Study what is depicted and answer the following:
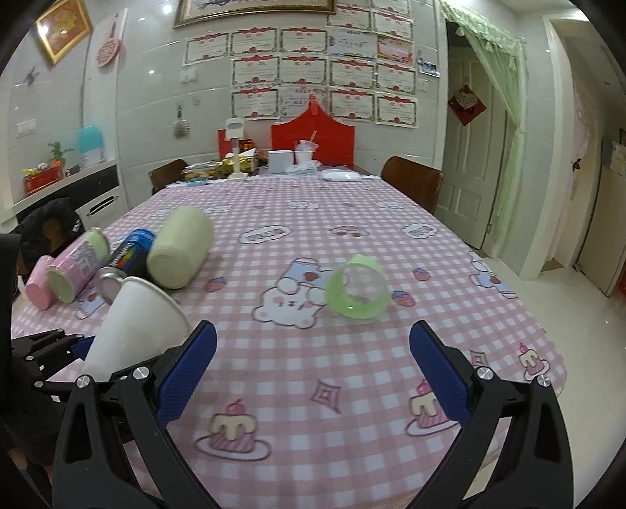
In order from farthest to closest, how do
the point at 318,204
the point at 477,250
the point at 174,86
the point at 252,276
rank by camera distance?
the point at 477,250 → the point at 174,86 → the point at 318,204 → the point at 252,276

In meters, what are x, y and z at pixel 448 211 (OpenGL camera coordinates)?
(1.358, 0.445, -2.120)

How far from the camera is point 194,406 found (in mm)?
146

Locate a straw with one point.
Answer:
(313, 136)

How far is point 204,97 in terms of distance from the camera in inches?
41.26

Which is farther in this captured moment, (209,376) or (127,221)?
(127,221)

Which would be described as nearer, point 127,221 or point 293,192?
point 127,221

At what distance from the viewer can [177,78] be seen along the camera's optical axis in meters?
0.949

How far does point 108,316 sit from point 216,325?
4.73 inches

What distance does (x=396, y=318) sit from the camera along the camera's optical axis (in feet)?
0.791

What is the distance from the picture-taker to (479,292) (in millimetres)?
274

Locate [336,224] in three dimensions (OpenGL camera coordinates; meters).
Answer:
(0.046, 0.059, -0.458)

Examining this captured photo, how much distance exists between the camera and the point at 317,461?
0.117 meters

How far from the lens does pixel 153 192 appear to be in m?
0.792

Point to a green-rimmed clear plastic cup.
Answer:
[357, 292]

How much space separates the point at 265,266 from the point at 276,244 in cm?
6.7

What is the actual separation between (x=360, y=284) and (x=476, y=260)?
0.229 metres

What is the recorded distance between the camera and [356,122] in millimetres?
1206

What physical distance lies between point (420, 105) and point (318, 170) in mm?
889

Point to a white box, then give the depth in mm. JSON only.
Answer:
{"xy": [279, 160], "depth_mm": 914}
